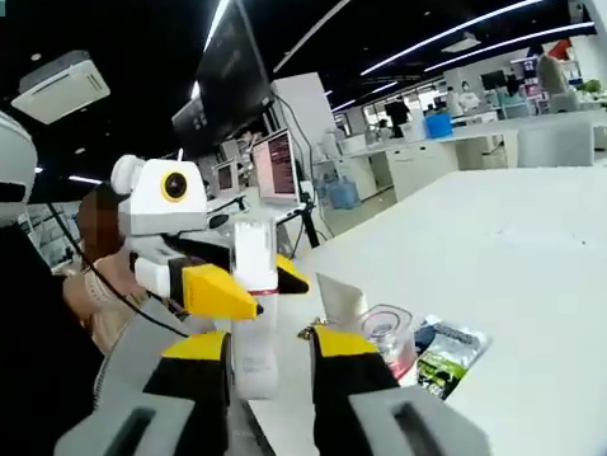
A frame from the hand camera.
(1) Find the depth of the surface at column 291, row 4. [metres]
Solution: 2.284
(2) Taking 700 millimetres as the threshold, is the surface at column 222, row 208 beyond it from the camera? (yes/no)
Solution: Yes
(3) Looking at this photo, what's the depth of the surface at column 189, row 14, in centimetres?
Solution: 178.5
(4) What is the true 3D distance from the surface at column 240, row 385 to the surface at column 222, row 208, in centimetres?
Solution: 150.2
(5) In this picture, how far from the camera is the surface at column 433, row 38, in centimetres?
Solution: 368.7
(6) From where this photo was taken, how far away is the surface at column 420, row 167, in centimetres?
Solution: 270.5
